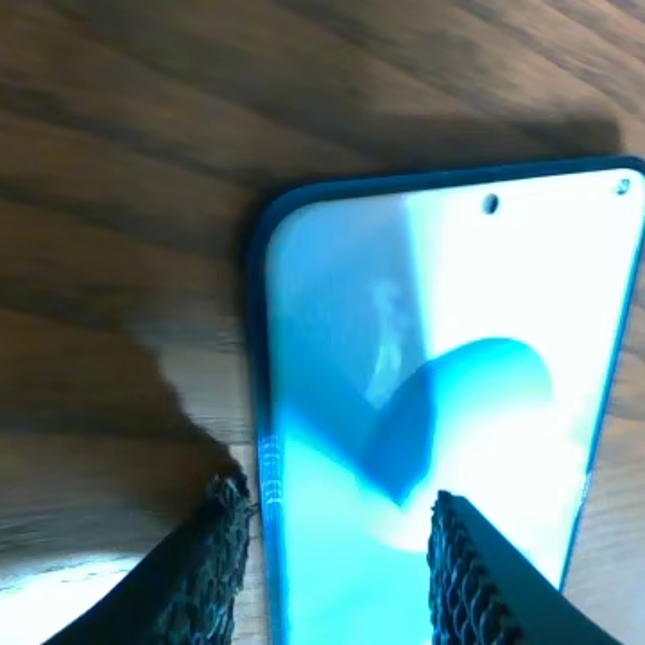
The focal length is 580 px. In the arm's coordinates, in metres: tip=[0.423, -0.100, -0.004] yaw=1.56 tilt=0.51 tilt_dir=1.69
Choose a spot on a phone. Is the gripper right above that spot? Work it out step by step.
Phone: pixel (439, 287)
Where the gripper would land: (323, 522)
Error right in the picture ≈ 0.019 m
Error up in the picture ≈ 0.039 m
Picture right, in the arm's axes = (cos(yaw), sin(yaw)) = (cos(1.56), sin(1.56)) = (0.011, 1.000)
Picture up, in the arm's axes = (-sin(yaw), cos(yaw)) = (-1.000, 0.011)
Move = error right · picture right + error up · picture up = 0.019 · (0.011, 1.000) + 0.039 · (-1.000, 0.011) = (-0.039, 0.019) m
Goal = tip + move = (0.423, -0.100) + (-0.039, 0.019) = (0.384, -0.081) m
Length of the move = √((-0.039)² + 0.019²) = 0.043 m
Lined up (within 0.02 m)? 0.043 ≥ 0.02, so no
